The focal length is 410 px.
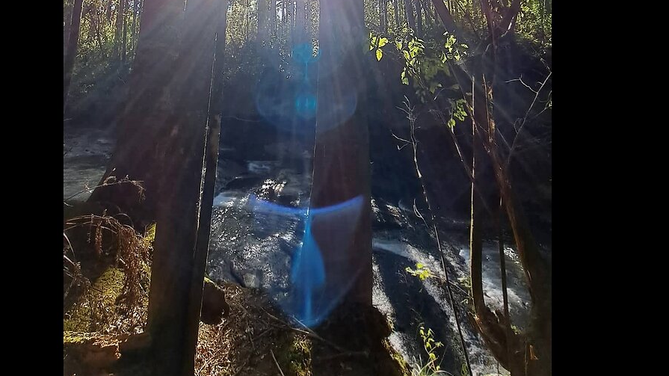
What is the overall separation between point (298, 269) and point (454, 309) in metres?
1.94

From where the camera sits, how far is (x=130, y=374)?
2347mm

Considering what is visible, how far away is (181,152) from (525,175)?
515 centimetres

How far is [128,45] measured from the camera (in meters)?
11.8

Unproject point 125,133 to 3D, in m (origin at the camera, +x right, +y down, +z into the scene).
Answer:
(-1.53, -0.40, 2.92)

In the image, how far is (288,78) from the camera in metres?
14.3

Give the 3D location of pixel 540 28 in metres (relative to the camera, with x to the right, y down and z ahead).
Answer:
(1.83, -1.43, 3.77)

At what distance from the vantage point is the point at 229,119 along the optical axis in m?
12.7

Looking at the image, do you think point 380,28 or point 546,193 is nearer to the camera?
point 380,28

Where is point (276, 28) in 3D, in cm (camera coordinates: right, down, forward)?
(-243, -664, 1689)

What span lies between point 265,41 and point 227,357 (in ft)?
47.2

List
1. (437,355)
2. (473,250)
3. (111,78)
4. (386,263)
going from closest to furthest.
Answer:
(473,250) → (437,355) → (386,263) → (111,78)

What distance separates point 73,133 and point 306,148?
231 inches

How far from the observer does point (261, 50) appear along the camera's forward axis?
14.9m

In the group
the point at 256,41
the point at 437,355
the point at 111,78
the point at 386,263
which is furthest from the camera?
the point at 256,41

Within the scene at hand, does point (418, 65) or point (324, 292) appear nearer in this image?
point (418, 65)

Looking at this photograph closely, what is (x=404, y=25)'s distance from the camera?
5.84 metres

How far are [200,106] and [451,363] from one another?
10.6 ft

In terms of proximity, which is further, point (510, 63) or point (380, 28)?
point (380, 28)

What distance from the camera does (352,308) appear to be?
11.1 ft

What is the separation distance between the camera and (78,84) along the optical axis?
985 cm

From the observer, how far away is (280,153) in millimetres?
11526

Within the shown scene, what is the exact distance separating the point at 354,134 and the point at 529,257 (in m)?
2.15
